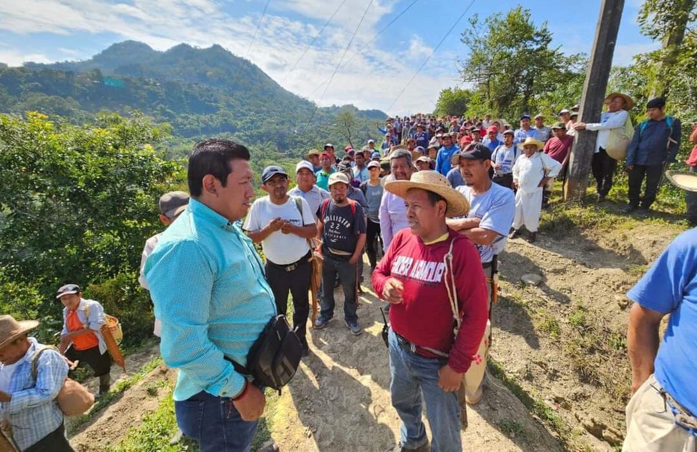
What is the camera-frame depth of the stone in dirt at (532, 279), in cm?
492.2
